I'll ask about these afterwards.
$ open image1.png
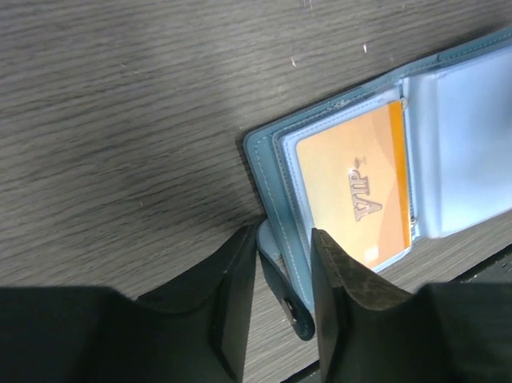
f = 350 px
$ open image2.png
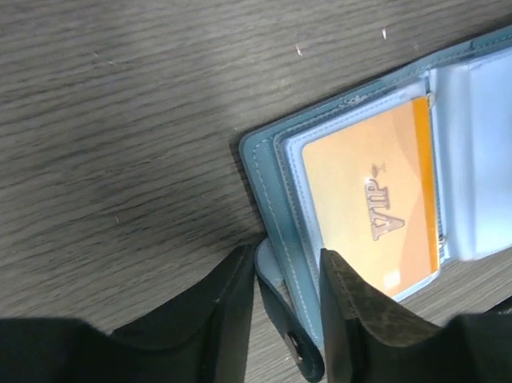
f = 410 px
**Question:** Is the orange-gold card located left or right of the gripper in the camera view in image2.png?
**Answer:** right

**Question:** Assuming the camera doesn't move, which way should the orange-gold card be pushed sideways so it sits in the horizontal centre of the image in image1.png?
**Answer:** left

